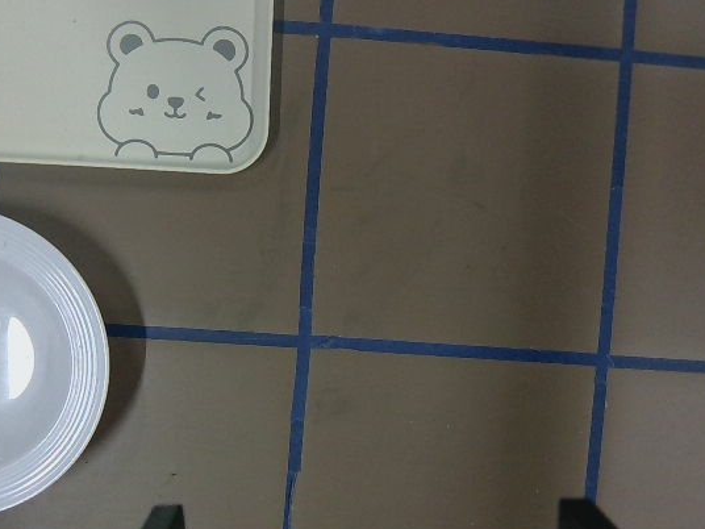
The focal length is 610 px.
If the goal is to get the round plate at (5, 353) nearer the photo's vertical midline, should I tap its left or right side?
left
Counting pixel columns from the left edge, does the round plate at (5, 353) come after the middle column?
no
